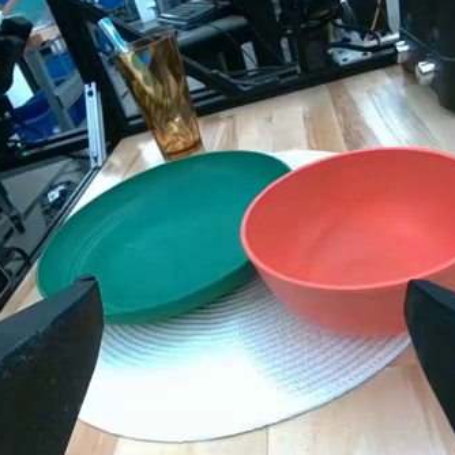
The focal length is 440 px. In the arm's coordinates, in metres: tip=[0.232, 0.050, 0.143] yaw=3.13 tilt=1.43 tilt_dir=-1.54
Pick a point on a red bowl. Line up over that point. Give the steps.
Red bowl: at (368, 234)
Going straight down, the gripper lands: below the picture
Offset right in the picture ~ 0.068 m
Offset up in the picture ~ 0.198 m
Picture right, in the arm's axes = (cos(yaw), sin(yaw)) = (cos(3.13), sin(3.13)) = (-1.000, 0.012)
Picture up, in the arm's axes = (-sin(yaw), cos(yaw)) = (-0.012, -1.000)
Move = offset right * picture right + offset up * picture up = 0.068 * (-1.000, 0.012) + 0.198 * (-0.012, -1.000) = (-0.070, -0.197) m
Target = tip + move = (0.232, 0.050) + (-0.070, -0.197) = (0.162, -0.147) m
Distance to move = sqrt((-0.070)**2 + (-0.197)**2) = 0.209 m
Already lined up (within 0.02 m)? 0.209 >= 0.02, so no
